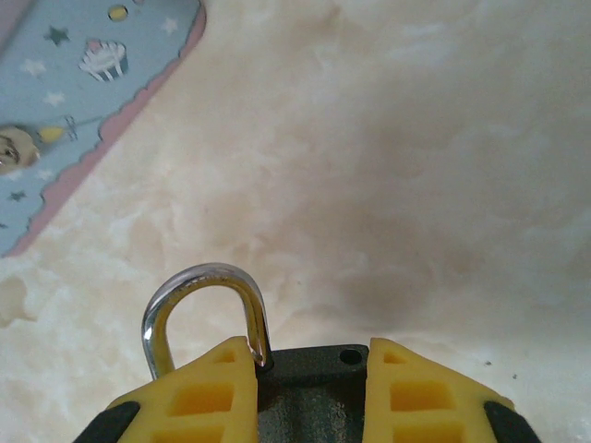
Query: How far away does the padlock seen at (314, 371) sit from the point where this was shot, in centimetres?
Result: Roughly 7.5 centimetres.
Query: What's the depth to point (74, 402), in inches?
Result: Roughly 7.3 inches.
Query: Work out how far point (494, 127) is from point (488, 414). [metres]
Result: Roughly 0.085 metres.
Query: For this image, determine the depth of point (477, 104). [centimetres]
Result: Roughly 11.2 centimetres.
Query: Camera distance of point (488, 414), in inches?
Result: Roughly 2.4 inches.
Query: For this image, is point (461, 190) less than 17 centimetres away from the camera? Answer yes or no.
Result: Yes.
